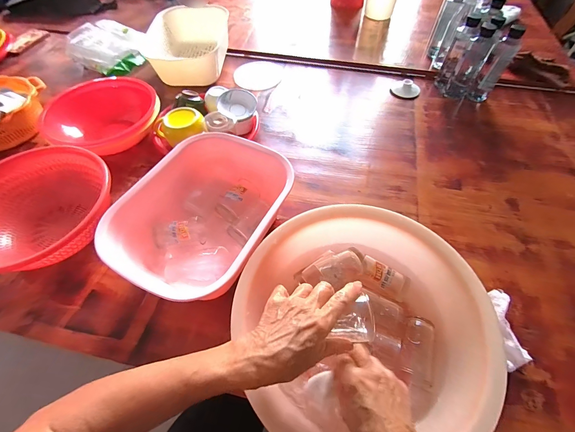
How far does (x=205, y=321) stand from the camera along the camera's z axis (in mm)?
449

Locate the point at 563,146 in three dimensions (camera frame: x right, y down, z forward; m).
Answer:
(0.668, -0.169, 0.669)

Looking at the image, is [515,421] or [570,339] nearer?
[515,421]

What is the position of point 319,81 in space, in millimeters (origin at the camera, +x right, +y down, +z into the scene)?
(97, -407, 839)

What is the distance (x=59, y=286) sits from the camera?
487 mm

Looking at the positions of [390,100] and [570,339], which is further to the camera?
[390,100]

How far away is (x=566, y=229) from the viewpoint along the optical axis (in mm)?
509

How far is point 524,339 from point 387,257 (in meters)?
0.238

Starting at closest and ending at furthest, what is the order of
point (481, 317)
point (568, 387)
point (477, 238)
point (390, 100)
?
point (481, 317) < point (568, 387) < point (477, 238) < point (390, 100)

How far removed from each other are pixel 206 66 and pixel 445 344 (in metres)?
0.833

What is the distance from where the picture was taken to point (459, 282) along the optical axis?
14.92 inches

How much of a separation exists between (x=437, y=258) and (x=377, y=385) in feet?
0.683

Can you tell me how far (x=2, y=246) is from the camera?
50.1 cm

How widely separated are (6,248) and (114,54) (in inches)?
25.69

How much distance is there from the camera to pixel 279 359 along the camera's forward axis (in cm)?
25.7

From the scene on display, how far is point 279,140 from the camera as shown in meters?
0.678

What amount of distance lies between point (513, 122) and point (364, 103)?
15.04 inches

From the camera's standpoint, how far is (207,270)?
504 mm

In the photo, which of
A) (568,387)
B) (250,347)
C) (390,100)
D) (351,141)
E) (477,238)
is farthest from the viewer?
(390,100)

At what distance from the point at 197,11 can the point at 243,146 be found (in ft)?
1.981

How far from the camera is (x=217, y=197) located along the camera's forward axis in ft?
1.749

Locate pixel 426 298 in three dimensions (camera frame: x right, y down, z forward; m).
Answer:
(0.213, 0.126, 0.422)

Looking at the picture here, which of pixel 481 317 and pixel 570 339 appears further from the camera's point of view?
pixel 570 339
